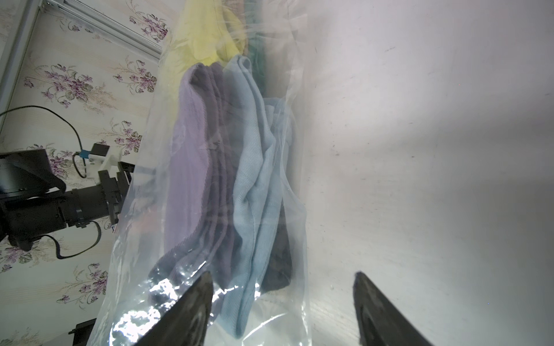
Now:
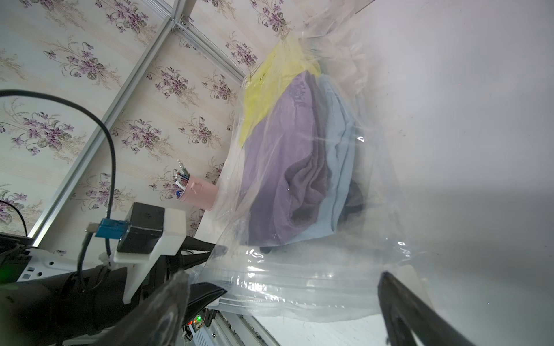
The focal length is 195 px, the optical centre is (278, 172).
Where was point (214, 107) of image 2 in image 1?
[139, 104]
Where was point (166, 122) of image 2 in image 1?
[78, 137]
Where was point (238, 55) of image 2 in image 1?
[151, 31]
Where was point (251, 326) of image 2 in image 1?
out of view
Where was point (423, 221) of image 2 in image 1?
hidden
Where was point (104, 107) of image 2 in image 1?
out of view
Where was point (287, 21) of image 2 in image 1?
out of view
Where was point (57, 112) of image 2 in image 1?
out of view
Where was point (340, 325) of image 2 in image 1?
out of view
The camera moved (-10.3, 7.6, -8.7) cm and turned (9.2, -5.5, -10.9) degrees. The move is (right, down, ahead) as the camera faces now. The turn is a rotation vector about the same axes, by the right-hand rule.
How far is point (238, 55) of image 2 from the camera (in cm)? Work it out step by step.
Match in image 1: (151, 31)
Lens distortion: small, but non-square pixels can throw off triangulation
Depth: about 83.3 cm
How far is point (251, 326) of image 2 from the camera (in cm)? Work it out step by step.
Match in image 1: out of view, so can't triangulate
Depth: about 34.2 cm
